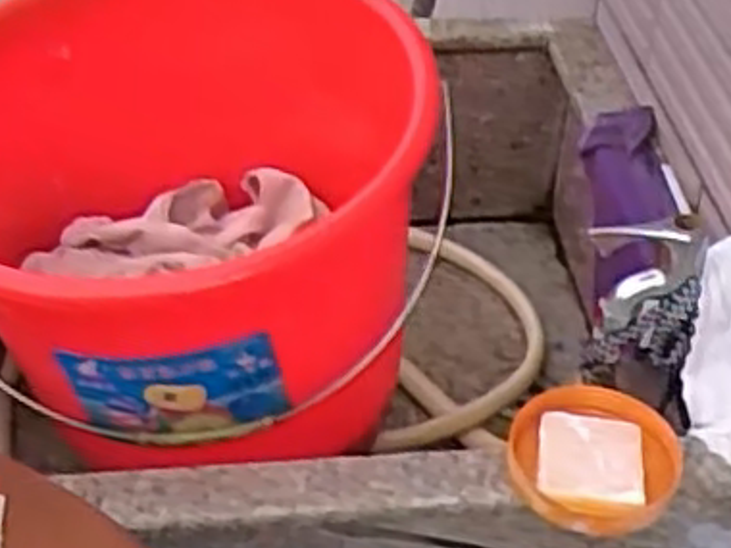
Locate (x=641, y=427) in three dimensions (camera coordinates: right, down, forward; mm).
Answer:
(162, 90, 691)

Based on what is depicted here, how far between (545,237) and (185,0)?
17.98 inches

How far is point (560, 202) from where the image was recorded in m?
1.15

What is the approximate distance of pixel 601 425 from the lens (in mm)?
687

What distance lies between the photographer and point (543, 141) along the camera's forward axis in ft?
3.75

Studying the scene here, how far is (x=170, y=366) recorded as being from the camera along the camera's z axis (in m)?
0.71

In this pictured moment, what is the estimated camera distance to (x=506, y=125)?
114.1cm

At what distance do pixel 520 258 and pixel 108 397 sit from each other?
531mm

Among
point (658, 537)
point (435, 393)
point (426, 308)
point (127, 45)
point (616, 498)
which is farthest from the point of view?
point (426, 308)

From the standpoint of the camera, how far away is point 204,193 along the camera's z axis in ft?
3.17

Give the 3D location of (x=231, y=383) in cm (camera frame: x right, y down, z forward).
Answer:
(-8.2, 6.7, 73.7)

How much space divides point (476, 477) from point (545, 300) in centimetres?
47.8

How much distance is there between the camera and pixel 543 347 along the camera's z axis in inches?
41.38

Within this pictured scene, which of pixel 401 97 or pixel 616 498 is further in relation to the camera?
pixel 401 97

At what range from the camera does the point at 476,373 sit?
40.08 inches

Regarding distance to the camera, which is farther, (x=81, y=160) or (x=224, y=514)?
(x=81, y=160)

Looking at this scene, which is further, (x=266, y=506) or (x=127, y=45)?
(x=127, y=45)

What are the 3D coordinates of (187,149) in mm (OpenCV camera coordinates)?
(-141, -99, 951)

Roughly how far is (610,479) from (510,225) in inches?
22.03

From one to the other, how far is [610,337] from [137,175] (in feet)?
1.33

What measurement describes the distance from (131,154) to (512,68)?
368 millimetres

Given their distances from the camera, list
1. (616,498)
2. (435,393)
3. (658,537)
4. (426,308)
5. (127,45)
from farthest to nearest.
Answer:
(426,308)
(435,393)
(127,45)
(658,537)
(616,498)

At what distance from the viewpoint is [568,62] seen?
104.0 cm
